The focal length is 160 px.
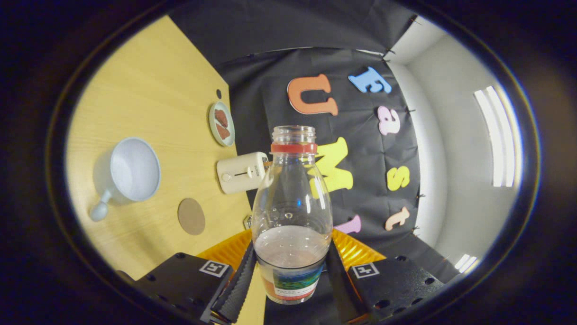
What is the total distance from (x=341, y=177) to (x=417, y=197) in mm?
892

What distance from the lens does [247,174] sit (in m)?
0.474

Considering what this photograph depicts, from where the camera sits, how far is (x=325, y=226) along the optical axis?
9.4 cm

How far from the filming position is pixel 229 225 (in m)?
0.483

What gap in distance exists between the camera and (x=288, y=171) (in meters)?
0.097

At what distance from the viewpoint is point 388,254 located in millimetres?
861

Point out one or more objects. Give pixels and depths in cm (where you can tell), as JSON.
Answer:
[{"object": "wooden table", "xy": [155, 88]}, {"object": "round brown coaster", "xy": [191, 217], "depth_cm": 29.4}, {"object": "pale blue cup", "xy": [132, 170]}, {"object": "small plate", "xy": [221, 124], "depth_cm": 57.9}, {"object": "cream toaster", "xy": [242, 173], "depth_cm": 47.2}, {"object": "clear plastic bottle", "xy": [292, 201]}]

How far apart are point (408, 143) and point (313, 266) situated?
134.5 centimetres

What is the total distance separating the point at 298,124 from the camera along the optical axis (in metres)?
0.854

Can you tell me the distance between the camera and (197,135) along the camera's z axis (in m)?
0.424

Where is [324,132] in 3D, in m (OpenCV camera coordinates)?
(0.207, -0.205, 0.879)

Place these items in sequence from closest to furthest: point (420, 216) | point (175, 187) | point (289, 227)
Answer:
point (289, 227) → point (175, 187) → point (420, 216)

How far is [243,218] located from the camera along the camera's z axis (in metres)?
0.614

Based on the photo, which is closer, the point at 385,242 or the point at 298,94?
the point at 298,94

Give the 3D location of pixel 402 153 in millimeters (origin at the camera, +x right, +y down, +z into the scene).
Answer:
(890, -97, 975)

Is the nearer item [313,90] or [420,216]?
[313,90]

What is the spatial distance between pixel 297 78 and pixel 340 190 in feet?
2.802

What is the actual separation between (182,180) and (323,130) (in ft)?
2.552
